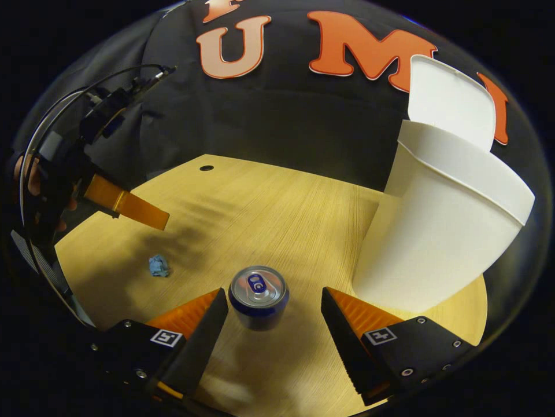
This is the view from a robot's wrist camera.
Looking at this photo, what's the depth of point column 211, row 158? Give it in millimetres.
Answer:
~692 mm
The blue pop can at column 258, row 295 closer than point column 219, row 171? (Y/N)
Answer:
Y
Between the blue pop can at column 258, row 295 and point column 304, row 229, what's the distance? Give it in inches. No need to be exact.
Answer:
~10 in
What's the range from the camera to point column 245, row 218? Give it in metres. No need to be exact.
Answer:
~0.41 m
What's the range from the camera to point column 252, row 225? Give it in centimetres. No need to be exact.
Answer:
~39 cm
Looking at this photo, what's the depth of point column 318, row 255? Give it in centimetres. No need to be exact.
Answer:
~33 cm
